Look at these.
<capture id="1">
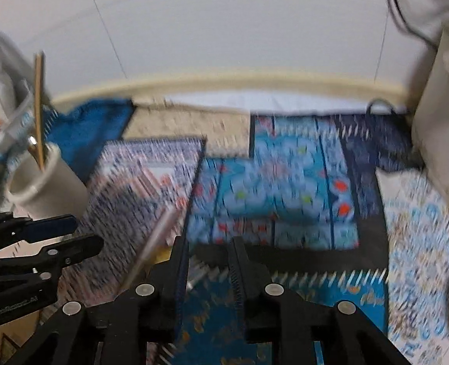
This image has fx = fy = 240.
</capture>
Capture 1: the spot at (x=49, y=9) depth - 10 inches
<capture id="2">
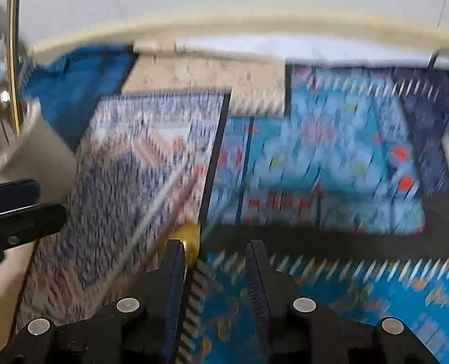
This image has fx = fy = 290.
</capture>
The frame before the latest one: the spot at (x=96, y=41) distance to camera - 12 inches
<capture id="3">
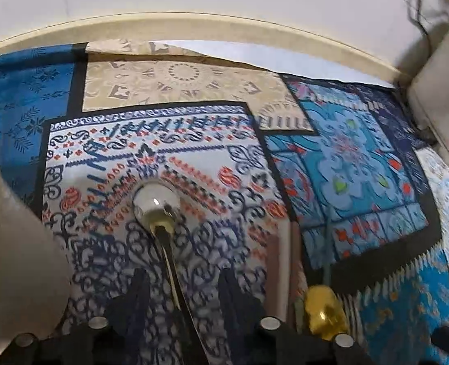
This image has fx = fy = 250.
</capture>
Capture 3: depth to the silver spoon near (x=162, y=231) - 6 inches
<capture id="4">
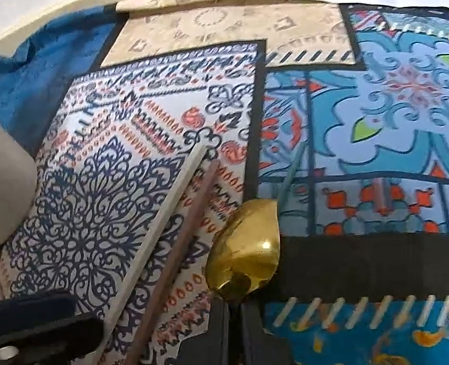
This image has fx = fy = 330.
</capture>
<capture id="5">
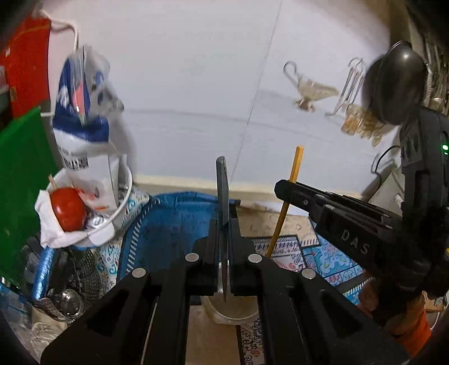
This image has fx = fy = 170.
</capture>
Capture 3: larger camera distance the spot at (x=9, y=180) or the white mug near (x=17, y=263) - The spot at (x=9, y=180)
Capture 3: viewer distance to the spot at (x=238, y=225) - 6 inches
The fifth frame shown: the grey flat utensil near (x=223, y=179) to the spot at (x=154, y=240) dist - 10 inches
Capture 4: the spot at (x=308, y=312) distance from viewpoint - 5 inches
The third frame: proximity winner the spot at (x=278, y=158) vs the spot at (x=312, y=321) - The spot at (x=312, y=321)
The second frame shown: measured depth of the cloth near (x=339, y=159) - 10 inches
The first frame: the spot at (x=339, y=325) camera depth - 2 inches
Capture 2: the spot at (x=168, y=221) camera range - 10 inches
